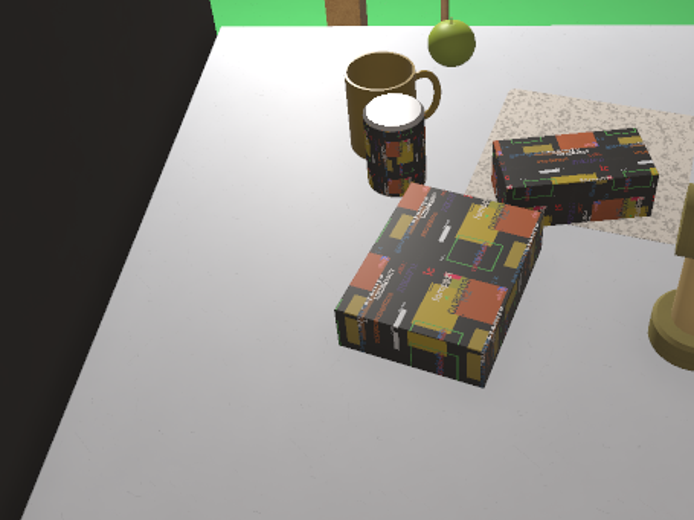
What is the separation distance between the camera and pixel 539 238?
0.982 metres

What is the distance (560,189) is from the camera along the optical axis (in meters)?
1.001

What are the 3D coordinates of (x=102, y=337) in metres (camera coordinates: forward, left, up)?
(0.977, 0.261, -0.083)

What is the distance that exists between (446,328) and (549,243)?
0.731 feet

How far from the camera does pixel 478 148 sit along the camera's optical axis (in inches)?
45.51

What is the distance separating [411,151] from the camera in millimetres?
1050

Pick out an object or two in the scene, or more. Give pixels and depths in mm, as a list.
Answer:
- can (394, 144): 1036 mm
- box (577, 176): 1001 mm

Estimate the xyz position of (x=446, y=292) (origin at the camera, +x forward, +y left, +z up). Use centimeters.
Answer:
(90.4, -10.2, -3.3)

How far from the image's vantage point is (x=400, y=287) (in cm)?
91.4

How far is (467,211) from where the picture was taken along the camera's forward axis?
98.8 cm

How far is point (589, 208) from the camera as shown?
3.358 feet

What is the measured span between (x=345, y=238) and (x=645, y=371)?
1.227ft

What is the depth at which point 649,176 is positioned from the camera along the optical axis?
3.259 feet
